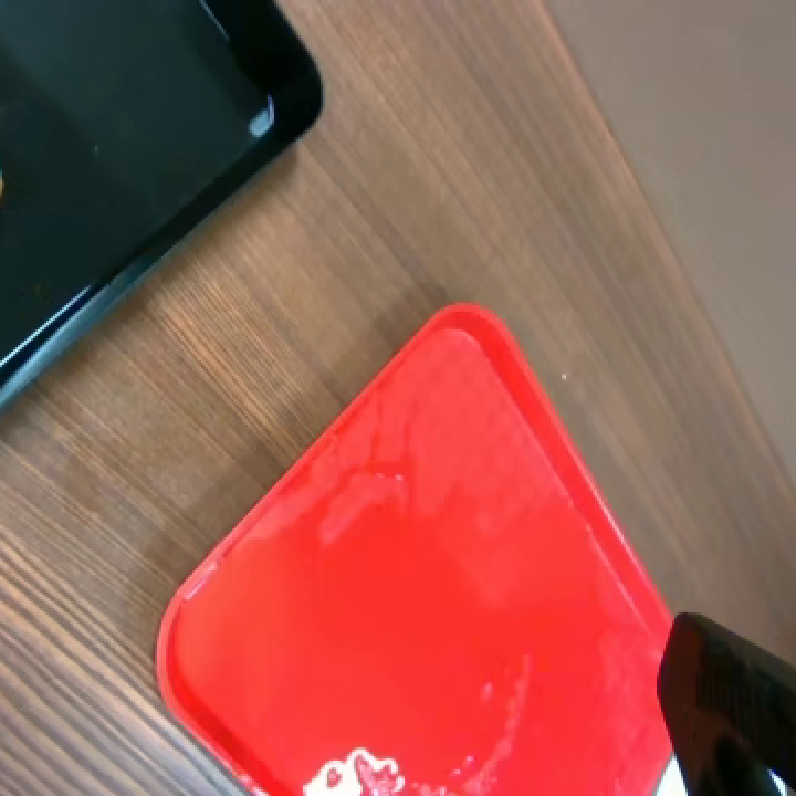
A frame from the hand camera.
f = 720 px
How far away from the fingertips is the red tray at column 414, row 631?
36.3 centimetres.

